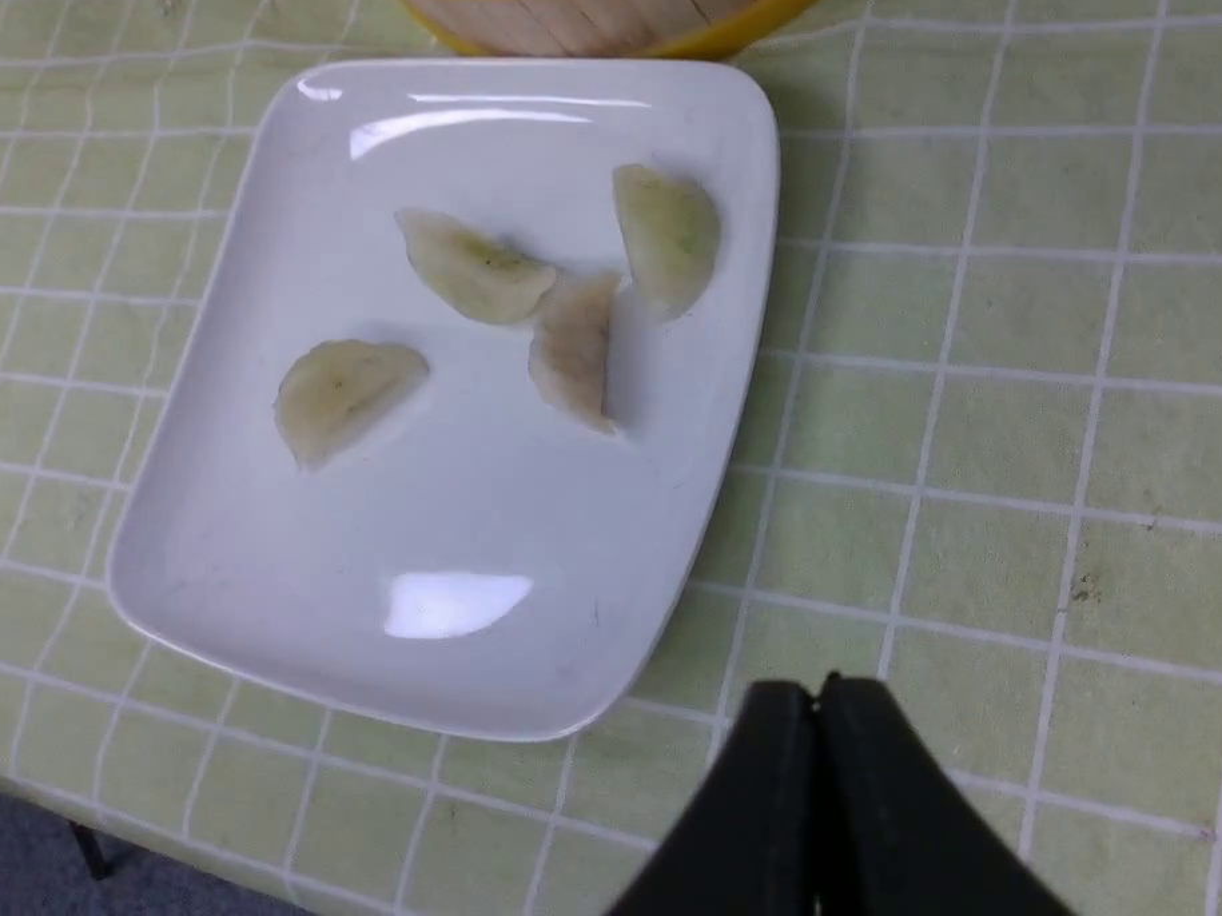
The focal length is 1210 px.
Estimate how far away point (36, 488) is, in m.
0.512
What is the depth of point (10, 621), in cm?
48.8
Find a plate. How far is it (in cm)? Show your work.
Location: (428, 514)
Edges: (350, 711), (568, 60)
Span in the image = √((568 - 350)² + (711 - 60)²) = 687 px
Real span ≈ 24.0 cm
Distance from the camera = focal length · real span / span in the image = 1210 · 24.0 / 687 = 42.3 cm
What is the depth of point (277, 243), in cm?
49.0
